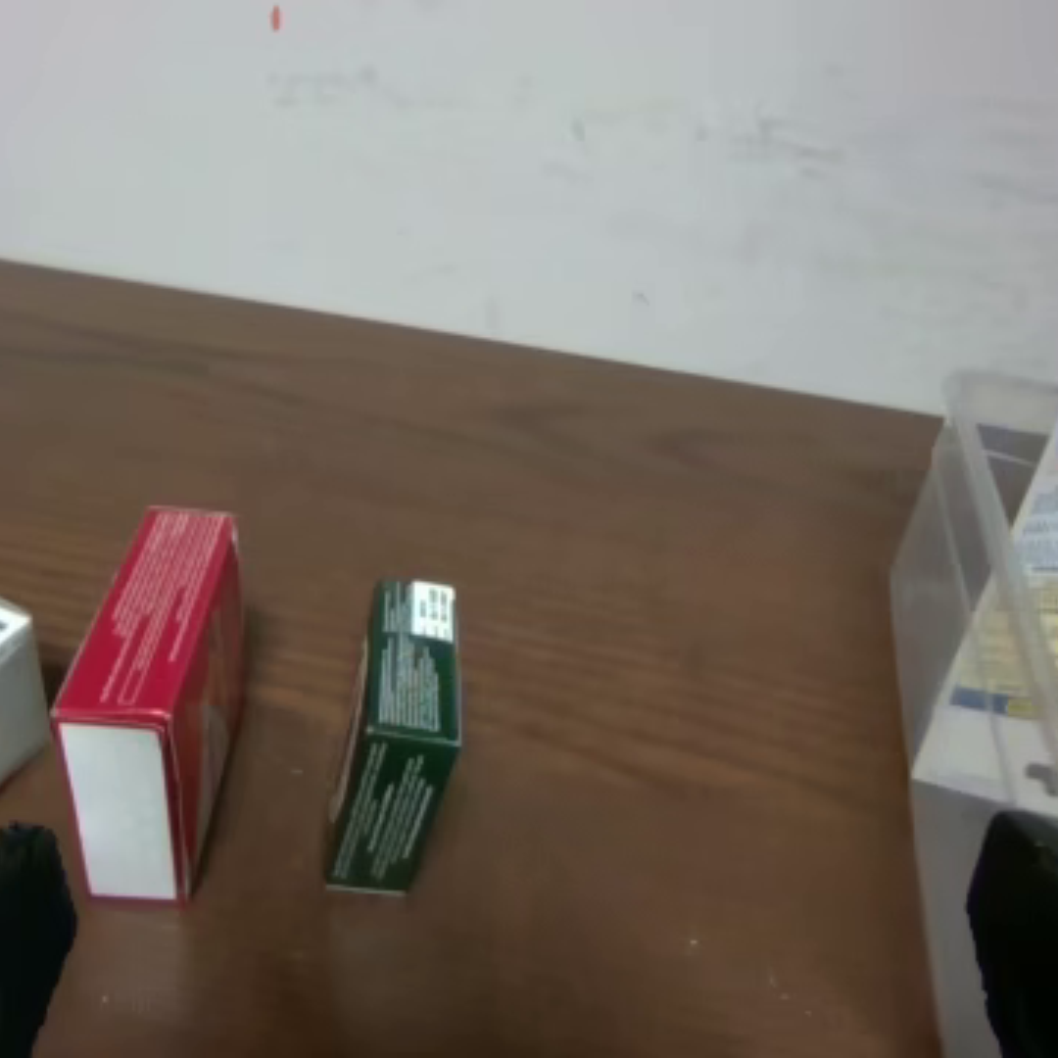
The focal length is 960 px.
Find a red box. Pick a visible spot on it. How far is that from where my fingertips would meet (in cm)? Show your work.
Where the fingertips would meet: at (490, 870), depth ≈ 9.5 cm
Red box: at (148, 709), depth ≈ 22.2 cm
Forward = object depth − fingertip depth = 22.2 − 9.5 = 12.7 cm
Right of the fingertips ≈ -8.1 cm
Down from the fingertips ≈ 0.8 cm
Total distance = √(forward² + right² + down²) = √(12.7² + (-8.1)² + 0.8²) = 15.1 cm
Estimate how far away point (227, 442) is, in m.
0.466
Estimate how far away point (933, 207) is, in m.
0.530
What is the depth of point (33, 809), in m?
0.279
